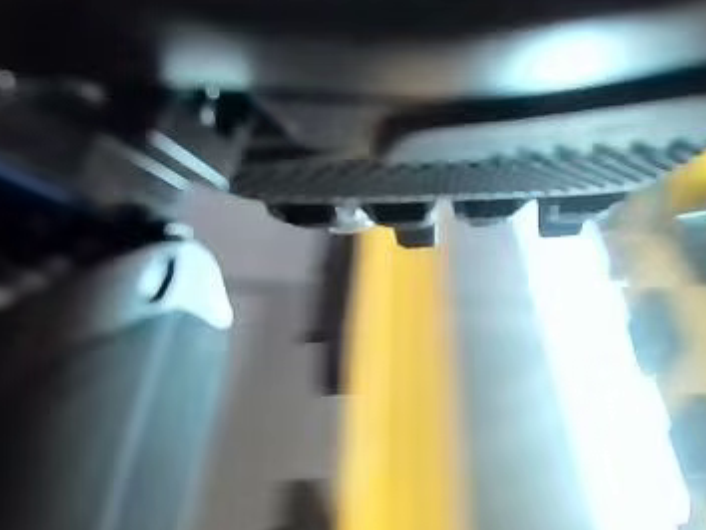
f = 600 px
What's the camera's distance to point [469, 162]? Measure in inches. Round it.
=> 3 inches.
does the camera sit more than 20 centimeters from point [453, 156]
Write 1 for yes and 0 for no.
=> 0
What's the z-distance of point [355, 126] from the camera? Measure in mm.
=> 62 millimeters.
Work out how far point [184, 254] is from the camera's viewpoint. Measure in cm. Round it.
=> 7 centimeters.
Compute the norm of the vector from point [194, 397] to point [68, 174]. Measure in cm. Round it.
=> 3 centimeters.
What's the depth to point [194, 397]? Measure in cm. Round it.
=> 7 centimeters.
